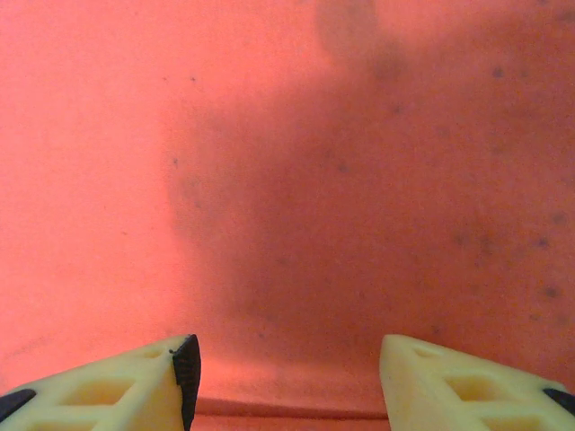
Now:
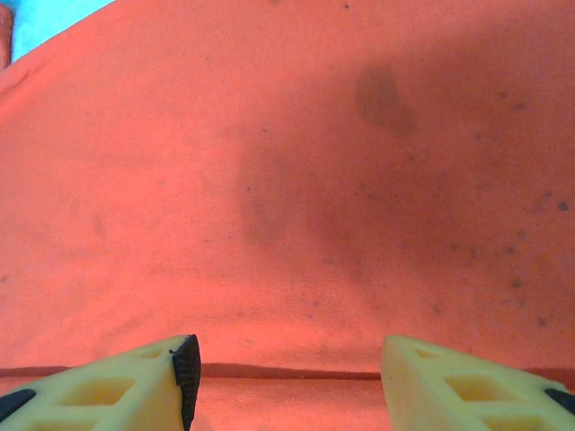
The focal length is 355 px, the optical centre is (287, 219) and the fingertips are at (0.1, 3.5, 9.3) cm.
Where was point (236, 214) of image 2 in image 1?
[160, 196]
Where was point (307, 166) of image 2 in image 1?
[252, 128]
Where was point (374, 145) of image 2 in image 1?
[344, 94]
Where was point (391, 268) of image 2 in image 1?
[370, 272]
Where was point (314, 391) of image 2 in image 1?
out of view
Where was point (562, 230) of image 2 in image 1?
out of view
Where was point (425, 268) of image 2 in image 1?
[416, 266]
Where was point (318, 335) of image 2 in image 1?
[273, 359]
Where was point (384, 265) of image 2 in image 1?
[360, 263]
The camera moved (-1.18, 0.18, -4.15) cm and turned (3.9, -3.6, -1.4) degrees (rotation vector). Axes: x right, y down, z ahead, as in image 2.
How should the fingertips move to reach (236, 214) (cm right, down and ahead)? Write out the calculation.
Same point in image 1: (160, 196)
Lens distortion: small
Corrected for the turn = (160, 196) rotated by (-3.9, 3.6, 1.4) degrees = (185, 218)
Parallax in x = 185 - 236 = -51 px
Pixels from centre = 185 - 287 = -102 px
Depth = (focal length * move right - pixels from centre * move ahead) / parallax = (355 * (-1.18) - (-102) * (-4.15)) / (-51) = (-418.9 - 423.3) / (-51) = -842.2 / (-51) = 16.5 cm
Right of the camera = (x - centre x) * depth / focal length = (236 - 287) * 16.5 / 355 = -2.4 cm
Down from the camera = (y - centre y) * depth / focal length = (214 - 219) * 16.5 / 355 = -0.2 cm
Offset = (right, down, depth) - fingertips = (-2.4, -0.2, 16.5) - (0.1, 3.5, 9.3) = (-2.5, -3.7, 7.2) cm
Between the fingers? no
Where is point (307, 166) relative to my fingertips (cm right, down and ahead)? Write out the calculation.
Same point in image 1: (252, 128)
Lens distortion: small
Corrected for the turn = (252, 128) rotated by (-3.9, 3.6, 1.4) degrees = (277, 153)
Parallax in x = 277 - 307 = -30 px
Pixels from centre = 277 - 287 = -10 px
Depth = (focal length * move right - pixels from centre * move ahead) / parallax = (355 * (-1.18) - (-10) * (-4.15)) / (-30) = (-418.9 - 41.5) / (-30) = -460.4 / (-30) = 15.3 cm
Right of the camera = (x - centre x) * depth / focal length = (307 - 287) * 15.3 / 355 = 0.9 cm
Down from the camera = (y - centre y) * depth / focal length = (166 - 219) * 15.3 / 355 = -2.3 cm
Offset = (right, down, depth) - fingertips = (0.9, -2.3, 15.3) - (0.1, 3.5, 9.3) = (0.8, -5.8, 6.0) cm
Between the fingers? no
